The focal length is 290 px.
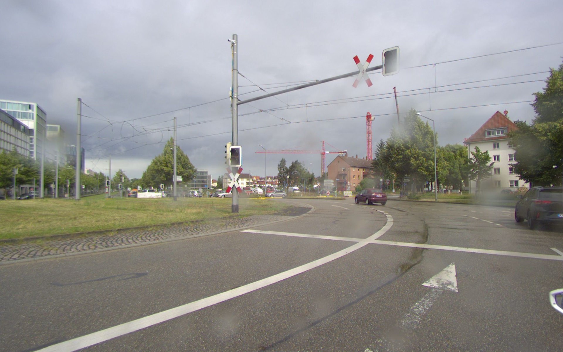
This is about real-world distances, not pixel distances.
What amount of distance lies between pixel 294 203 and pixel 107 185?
4723cm

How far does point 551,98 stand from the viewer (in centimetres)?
2063

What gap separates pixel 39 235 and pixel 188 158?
71862 millimetres

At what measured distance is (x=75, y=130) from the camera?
24.3 m

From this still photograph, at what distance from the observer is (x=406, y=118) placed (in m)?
40.4

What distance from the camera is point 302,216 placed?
13.7m

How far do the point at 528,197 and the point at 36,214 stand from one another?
19.0 m

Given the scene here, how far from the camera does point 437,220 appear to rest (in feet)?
40.2

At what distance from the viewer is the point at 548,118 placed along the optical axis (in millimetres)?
22879

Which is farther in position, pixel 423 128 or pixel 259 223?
pixel 423 128

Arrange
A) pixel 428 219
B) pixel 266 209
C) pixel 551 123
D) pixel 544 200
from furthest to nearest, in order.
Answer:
pixel 551 123 → pixel 266 209 → pixel 428 219 → pixel 544 200

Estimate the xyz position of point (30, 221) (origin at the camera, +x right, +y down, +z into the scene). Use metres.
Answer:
(-8.29, 1.37, 9.45)

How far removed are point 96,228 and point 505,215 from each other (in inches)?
537

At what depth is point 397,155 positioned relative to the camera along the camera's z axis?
3866 centimetres

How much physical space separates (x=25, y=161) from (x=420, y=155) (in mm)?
93259

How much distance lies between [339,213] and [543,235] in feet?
25.4

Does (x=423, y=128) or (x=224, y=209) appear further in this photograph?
(x=423, y=128)

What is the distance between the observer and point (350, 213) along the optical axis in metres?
15.2

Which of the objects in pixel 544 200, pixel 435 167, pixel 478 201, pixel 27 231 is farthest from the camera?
pixel 435 167

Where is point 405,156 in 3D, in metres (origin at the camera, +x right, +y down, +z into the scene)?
(16.16, -2.70, 38.27)

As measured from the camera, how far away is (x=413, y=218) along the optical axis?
1252cm

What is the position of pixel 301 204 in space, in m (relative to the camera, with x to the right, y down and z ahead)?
(1.27, 1.80, 20.56)
